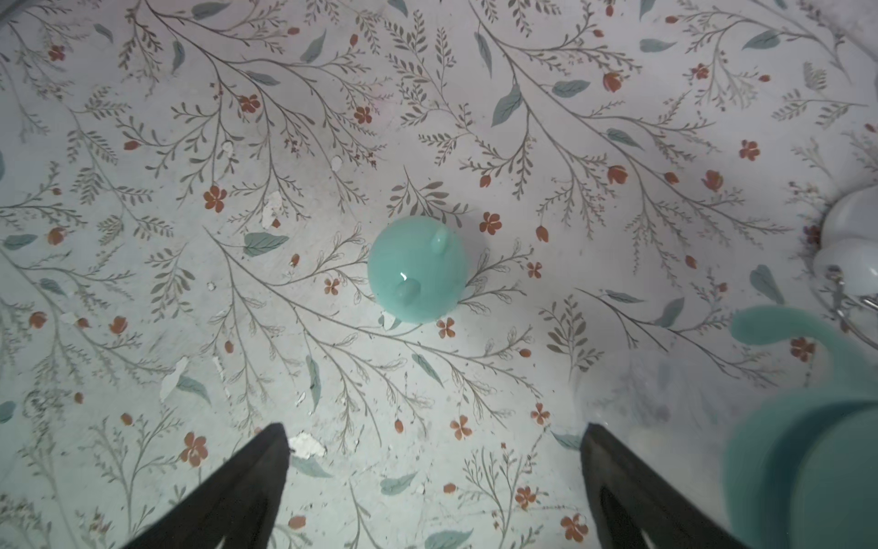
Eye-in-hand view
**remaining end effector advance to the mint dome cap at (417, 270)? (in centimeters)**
9.3 centimeters.

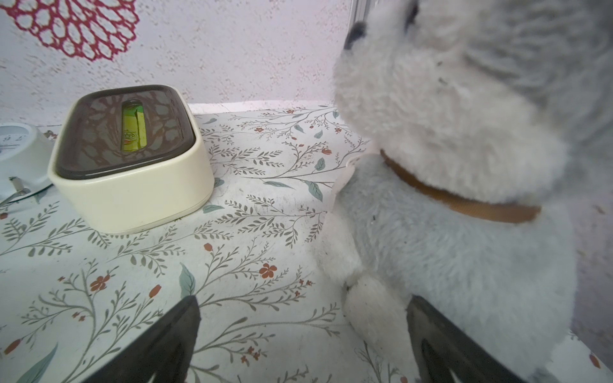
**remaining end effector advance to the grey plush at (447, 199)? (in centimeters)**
2.3 centimeters.

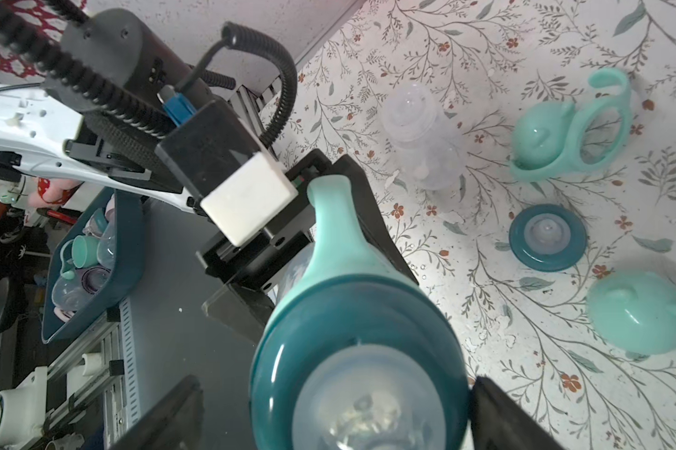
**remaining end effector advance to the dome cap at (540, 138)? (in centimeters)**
26.2 centimeters.

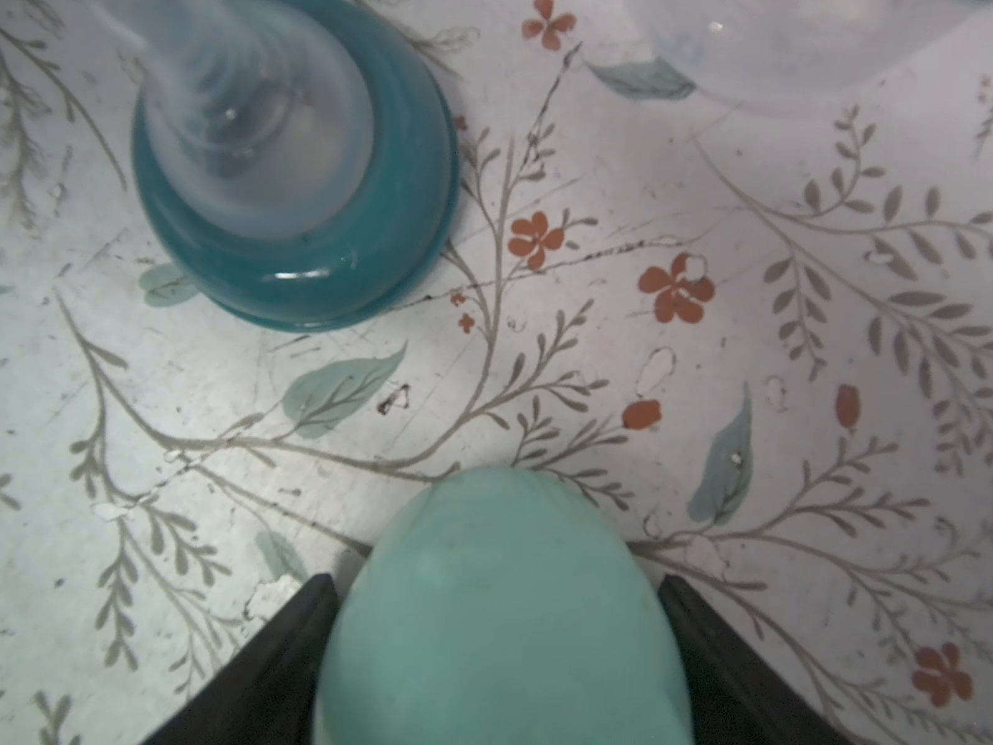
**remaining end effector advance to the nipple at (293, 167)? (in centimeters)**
2.3 centimeters.

